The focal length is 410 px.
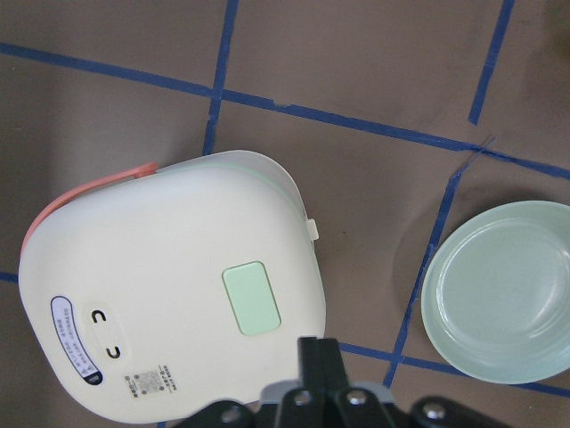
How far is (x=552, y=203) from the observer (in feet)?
1.286

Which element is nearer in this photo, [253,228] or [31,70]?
[253,228]

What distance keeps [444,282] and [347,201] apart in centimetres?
12.9

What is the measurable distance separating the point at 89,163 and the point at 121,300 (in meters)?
0.231

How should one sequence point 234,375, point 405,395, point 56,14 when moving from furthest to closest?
point 405,395
point 56,14
point 234,375

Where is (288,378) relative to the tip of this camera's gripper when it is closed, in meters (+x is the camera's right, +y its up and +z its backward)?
(-0.011, -0.047, -0.103)

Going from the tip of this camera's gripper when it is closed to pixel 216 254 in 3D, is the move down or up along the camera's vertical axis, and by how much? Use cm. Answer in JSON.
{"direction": "up", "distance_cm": 3.4}

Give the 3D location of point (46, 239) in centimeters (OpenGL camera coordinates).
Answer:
(-13.7, -1.4, -23.5)

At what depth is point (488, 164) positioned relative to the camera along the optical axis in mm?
405

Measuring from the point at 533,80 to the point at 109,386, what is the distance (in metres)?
0.432

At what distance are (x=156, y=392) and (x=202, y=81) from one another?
274 mm

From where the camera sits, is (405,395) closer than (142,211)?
No

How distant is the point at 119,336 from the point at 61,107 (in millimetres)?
269

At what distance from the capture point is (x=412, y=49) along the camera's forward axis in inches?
15.03

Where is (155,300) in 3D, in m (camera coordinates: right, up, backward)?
(-0.077, -0.050, -0.243)

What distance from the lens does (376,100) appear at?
0.394 meters

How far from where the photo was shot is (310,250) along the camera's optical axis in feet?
0.858

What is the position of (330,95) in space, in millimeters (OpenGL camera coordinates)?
(42, 112, -394)

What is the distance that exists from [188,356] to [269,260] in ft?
0.260

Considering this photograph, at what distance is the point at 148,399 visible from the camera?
0.263 metres

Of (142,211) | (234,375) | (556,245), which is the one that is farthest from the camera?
(556,245)

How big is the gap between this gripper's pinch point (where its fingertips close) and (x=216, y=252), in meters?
0.100

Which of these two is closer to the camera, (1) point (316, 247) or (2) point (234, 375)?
(2) point (234, 375)

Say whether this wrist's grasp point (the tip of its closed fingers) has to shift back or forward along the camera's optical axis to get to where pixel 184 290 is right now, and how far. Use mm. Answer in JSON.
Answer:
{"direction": "forward", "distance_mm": 82}

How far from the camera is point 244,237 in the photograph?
23.8cm

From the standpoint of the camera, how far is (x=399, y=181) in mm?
413

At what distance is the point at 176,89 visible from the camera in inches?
15.67
